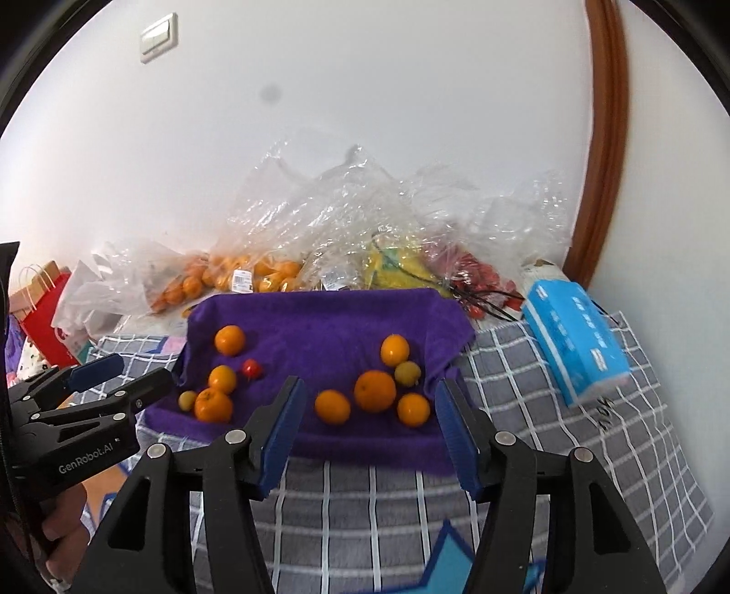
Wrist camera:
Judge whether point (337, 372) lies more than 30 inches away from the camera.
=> No
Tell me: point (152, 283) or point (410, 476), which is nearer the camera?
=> point (410, 476)
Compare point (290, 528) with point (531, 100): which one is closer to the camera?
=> point (290, 528)
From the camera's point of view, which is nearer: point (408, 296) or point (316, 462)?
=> point (316, 462)
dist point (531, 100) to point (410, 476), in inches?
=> 22.1
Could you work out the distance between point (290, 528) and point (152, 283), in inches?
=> 15.3
